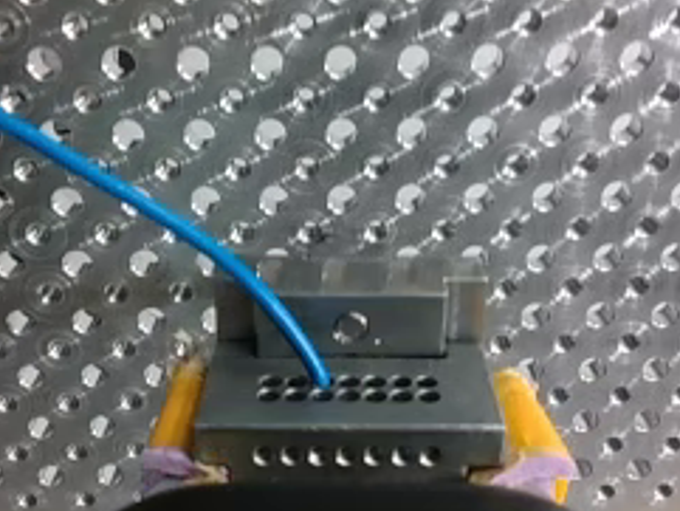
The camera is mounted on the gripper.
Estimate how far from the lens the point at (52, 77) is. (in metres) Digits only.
0.232

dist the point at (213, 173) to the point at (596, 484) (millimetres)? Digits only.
169

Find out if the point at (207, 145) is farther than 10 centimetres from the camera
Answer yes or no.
Yes

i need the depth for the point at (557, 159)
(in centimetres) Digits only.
24.4

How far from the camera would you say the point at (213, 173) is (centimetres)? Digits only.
24.4

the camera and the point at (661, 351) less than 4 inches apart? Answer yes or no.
No

